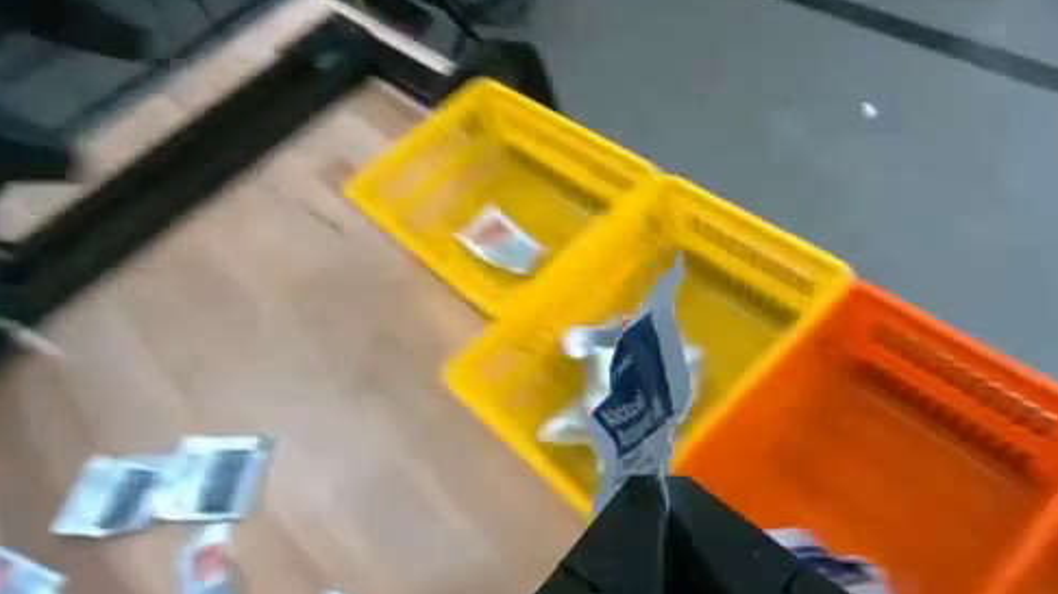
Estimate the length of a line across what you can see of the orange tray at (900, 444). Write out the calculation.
Physical span ~ 10.0 cm
Opposite edges: (830, 544), (965, 339)
Apparent span = sqrt((965 - 830)**2 + (544 - 339)**2) = 245 px
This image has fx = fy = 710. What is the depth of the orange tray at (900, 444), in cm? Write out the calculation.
Depth = focal length * physical span / apparent span = 710 * 10.0 / 245 = 29.0 cm
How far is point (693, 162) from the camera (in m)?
1.701
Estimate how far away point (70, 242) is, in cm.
51.7
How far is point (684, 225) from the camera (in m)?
0.362
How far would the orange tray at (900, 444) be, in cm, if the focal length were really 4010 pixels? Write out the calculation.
Depth = focal length * physical span / apparent span = 4010 * 10.0 / 245 = 163.7 cm
